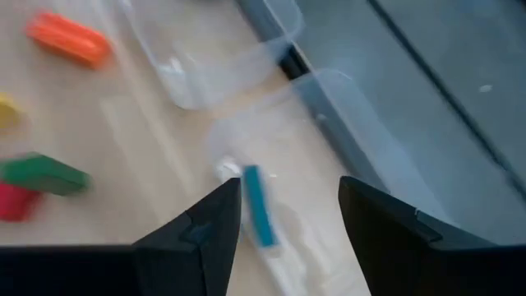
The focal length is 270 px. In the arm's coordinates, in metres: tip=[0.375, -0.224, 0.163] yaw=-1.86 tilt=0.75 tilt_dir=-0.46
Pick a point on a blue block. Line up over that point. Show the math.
Blue block: at (259, 211)
Where the gripper would land: (252, 226)
Offset right in the image ≈ 0.005 m
Offset up in the image ≈ 0.012 m
Image right, in the arm's axes = (cos(yaw), sin(yaw)) = (cos(-1.86), sin(-1.86)) = (-0.285, -0.958)
Image up, in the arm's axes = (-sin(yaw), cos(yaw)) = (0.958, -0.285)
Move = offset right * image right + offset up * image up = 0.005 * (-0.285, -0.958) + 0.012 * (0.958, -0.285) = (0.010, -0.008) m
Target = tip + move = (0.375, -0.224) + (0.010, -0.008) = (0.385, -0.232) m
Length of the move = sqrt(0.010^2 + (-0.008)^2) = 0.013 m
Already lined up (within 0.02 m)? 0.013 < 0.02, so yes
